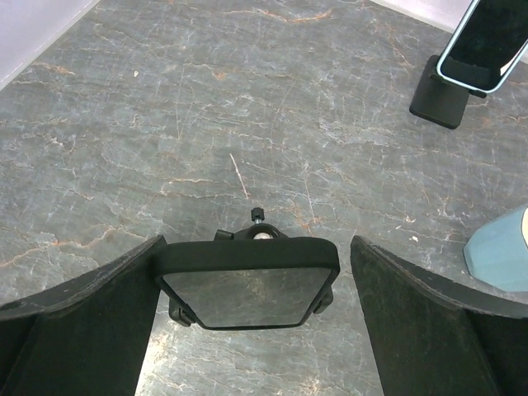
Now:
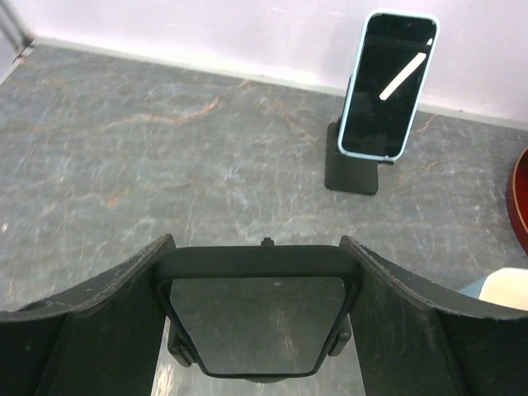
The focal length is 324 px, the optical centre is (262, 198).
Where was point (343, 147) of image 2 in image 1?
[441, 71]
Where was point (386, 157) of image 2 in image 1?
[480, 89]
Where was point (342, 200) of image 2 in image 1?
[422, 125]
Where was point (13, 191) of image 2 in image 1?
[145, 48]
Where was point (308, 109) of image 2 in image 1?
[415, 38]
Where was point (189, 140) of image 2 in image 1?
[296, 40]
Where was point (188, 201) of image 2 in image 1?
[284, 90]
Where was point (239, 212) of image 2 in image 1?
[325, 110]
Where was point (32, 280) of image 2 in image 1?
[150, 117]
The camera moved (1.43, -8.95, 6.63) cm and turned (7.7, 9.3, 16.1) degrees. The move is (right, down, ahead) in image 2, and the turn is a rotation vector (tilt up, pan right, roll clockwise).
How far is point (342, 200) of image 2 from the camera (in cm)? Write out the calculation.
Same point in image 1: (422, 125)
Lens distortion: small
With the camera's turn undone = (422, 125) rotated by (-7.7, -9.3, -16.1) degrees = (340, 141)
Parallax in y = 141 - 200 = -59 px
Pixels from centre = 141 - 198 = -57 px
Depth = (focal length * move down - pixels from centre * move ahead) / parallax = (324 * (-8.95) - (-57) * 6.63) / (-59) = (-2899.8 - (-377.91)) / (-59) = -2521.89 / (-59) = 42.7 cm
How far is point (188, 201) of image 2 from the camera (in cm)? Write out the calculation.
Same point in image 1: (284, 90)
Lens distortion: small
With the camera's turn undone = (284, 90) rotated by (-7.7, -9.3, -16.1) degrees = (208, 141)
Parallax in y = 141 - 201 = -60 px
Pixels from centre = 141 - 198 = -57 px
Depth = (focal length * move down - pixels from centre * move ahead) / parallax = (324 * (-8.95) - (-57) * 6.63) / (-60) = (-2899.8 - (-377.91)) / (-60) = -2521.89 / (-60) = 42.0 cm
